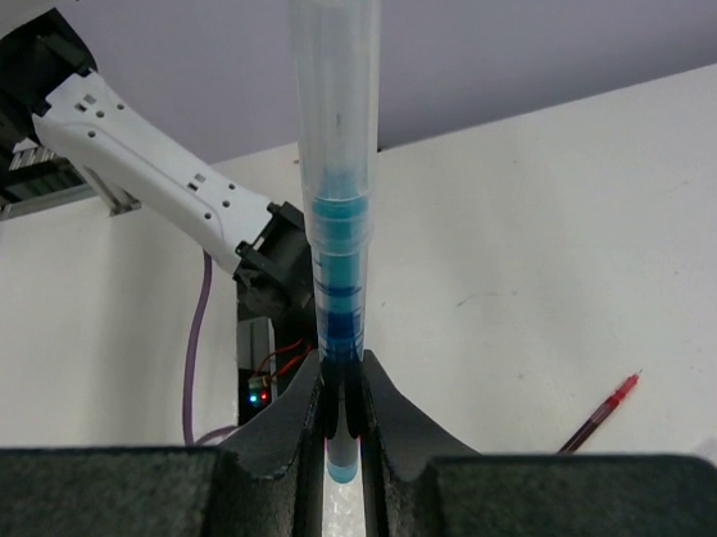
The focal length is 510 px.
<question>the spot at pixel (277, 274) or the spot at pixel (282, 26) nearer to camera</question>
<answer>spot at pixel (277, 274)</answer>
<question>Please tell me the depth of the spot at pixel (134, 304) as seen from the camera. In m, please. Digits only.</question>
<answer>0.602</answer>
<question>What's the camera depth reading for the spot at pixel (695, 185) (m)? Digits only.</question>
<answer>0.553</answer>
